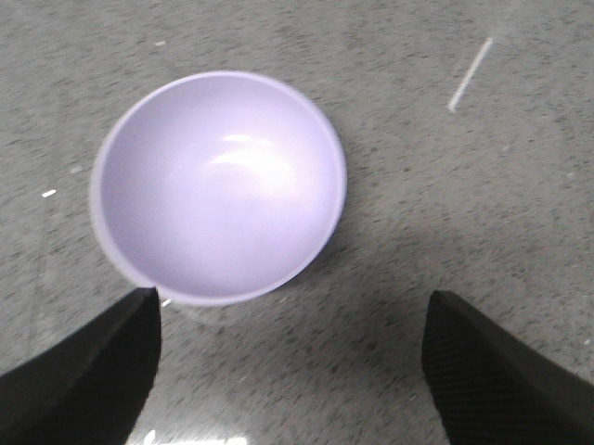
Tell me how wide the bowl is.
=> 13.8 centimeters
depth from camera for the bowl
=> 29.5 centimeters
